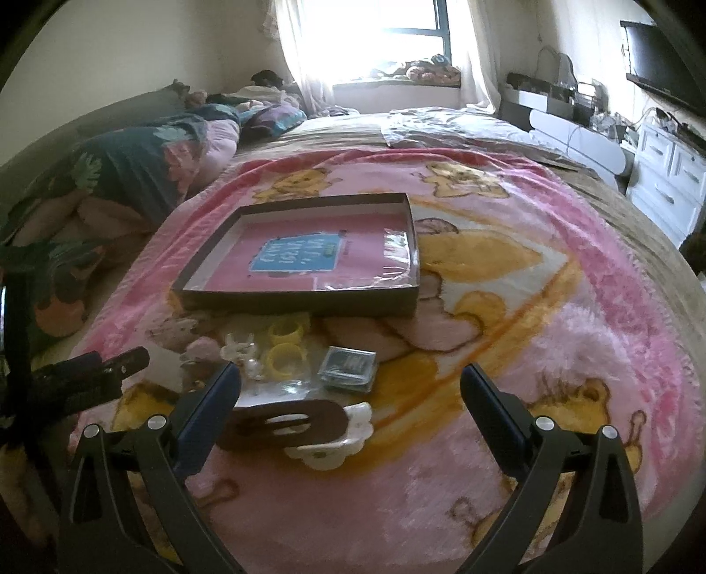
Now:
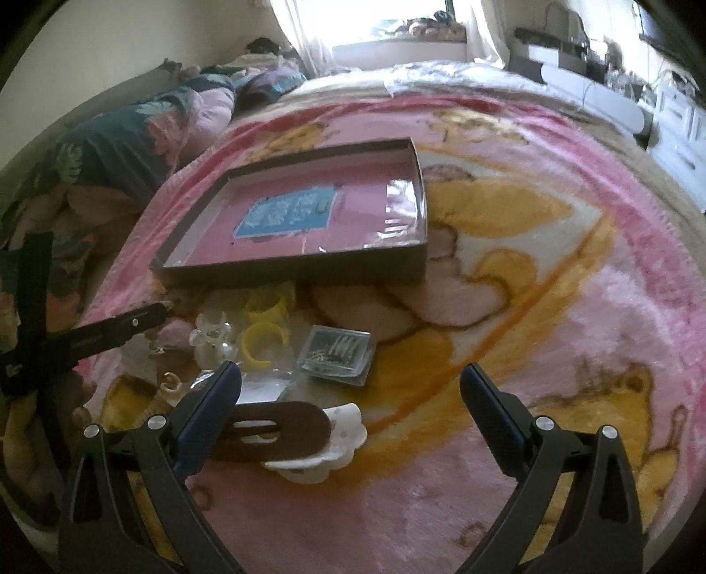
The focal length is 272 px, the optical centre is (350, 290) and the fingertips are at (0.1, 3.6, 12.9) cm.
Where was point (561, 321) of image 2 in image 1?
[526, 346]
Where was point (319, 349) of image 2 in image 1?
[335, 364]
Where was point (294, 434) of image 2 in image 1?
[319, 425]
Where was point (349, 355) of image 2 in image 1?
[359, 369]
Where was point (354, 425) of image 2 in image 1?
[366, 419]
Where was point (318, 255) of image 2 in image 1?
[328, 292]
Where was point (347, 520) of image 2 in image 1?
[359, 498]
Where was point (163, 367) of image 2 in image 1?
[188, 376]
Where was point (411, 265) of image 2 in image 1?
[405, 303]
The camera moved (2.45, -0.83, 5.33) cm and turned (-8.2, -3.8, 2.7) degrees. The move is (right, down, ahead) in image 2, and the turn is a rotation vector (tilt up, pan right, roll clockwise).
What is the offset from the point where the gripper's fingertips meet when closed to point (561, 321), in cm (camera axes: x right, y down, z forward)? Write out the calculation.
In image 1: (526, 346)
Lens distortion: too large to triangulate
Estimated depth ≈ 16.0 cm
Right of the camera ≈ 16.2 cm
Down from the camera ≈ 2.4 cm
From the fingertips = (right, down, depth) - fingertips = (16.2, 2.4, 16.0) - (0.1, 3.6, 12.9) = (16.1, -1.2, 3.1) cm
If I closed now, would that point be between the fingertips? no
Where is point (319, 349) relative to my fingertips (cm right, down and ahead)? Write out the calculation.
In image 1: (335, 364)
Lens distortion: small
Corrected for the turn = (335, 364) rotated by (8.2, 3.8, -2.7) degrees = (356, 324)
Parallax in x = 356 - 319 = 37 px
Pixels from centre = 356 - 350 = 6 px
Depth = (focal length · move right - pixels from centre · move ahead) / parallax = (272 · 2.45 - 6 · 5.33) / 37 = (666.4 - 31.98) / 37 = 634.42 / 37 = 17.1 cm
Right of the camera = (x - centre x) · depth / focal length = (319 - 350) · 17.1 / 272 = -1.9 cm
Down from the camera = (y - centre y) · depth / focal length = (349 - 290) · 17.1 / 272 = 3.7 cm
From the fingertips = (right, down, depth) - fingertips = (-1.9, 3.7, 17.1) - (0.1, 3.6, 12.9) = (-2.0, 0.1, 4.2) cm
If I closed now, would that point be between the fingertips? no
